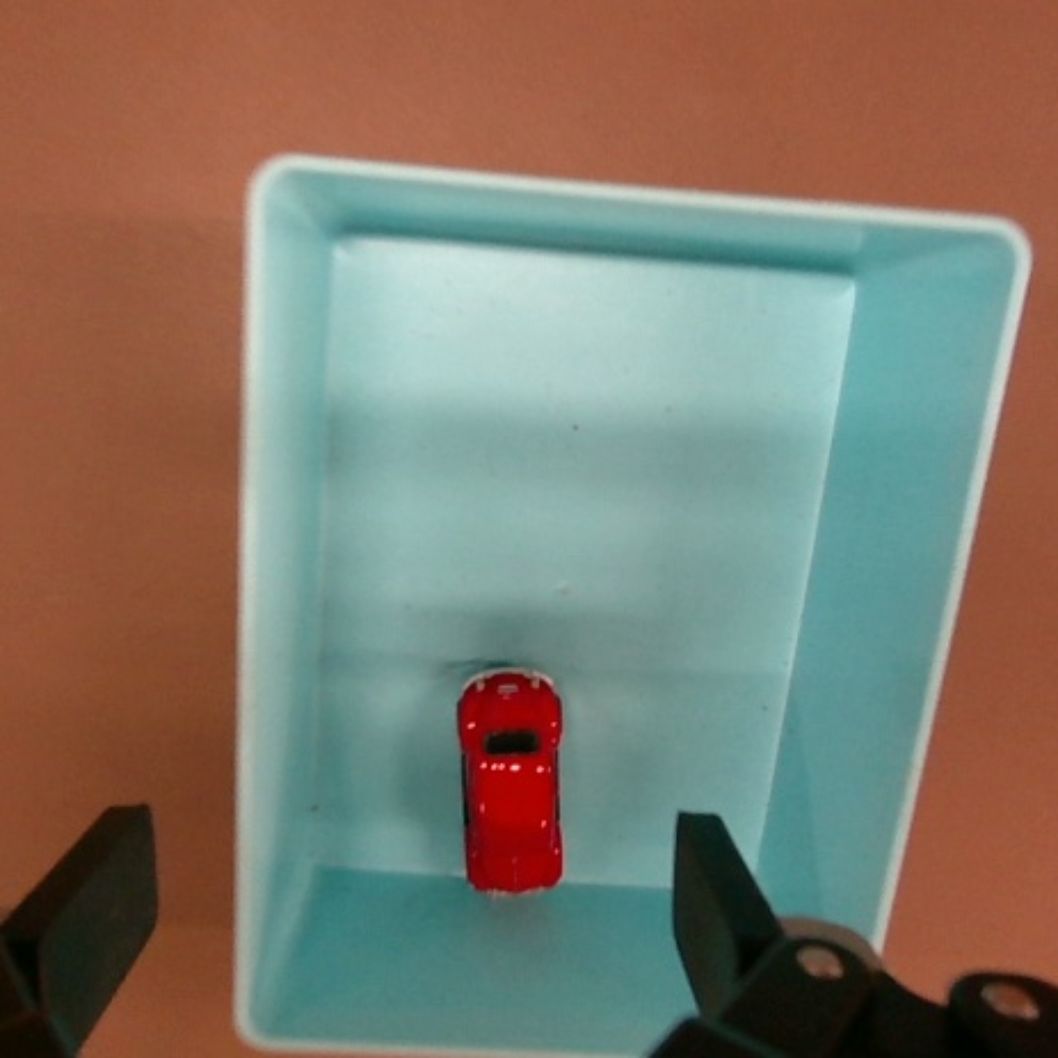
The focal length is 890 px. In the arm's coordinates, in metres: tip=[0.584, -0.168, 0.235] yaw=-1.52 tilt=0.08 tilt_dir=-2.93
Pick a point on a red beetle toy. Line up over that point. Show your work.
Red beetle toy: pixel (508, 714)
Where the gripper would land: (443, 547)
Offset right in the image ≈ 0.028 m
Offset up in the image ≈ -0.069 m
Image right, in the arm's axes = (cos(yaw), sin(yaw)) = (cos(-1.52), sin(-1.52)) = (0.051, -0.999)
Image up, in the arm's axes = (-sin(yaw), cos(yaw)) = (0.999, 0.051)
Move = offset right · image right + offset up · image up = 0.028 · (0.051, -0.999) + (-0.069) · (0.999, 0.051) = (-0.068, -0.031) m
Goal = tip + move = (0.584, -0.168) + (-0.068, -0.031) = (0.516, -0.199) m
Distance to move = √((-0.068)² + (-0.031)²) = 0.075 m
Already lined up (within 0.02 m)? 0.075 ≥ 0.02, so no
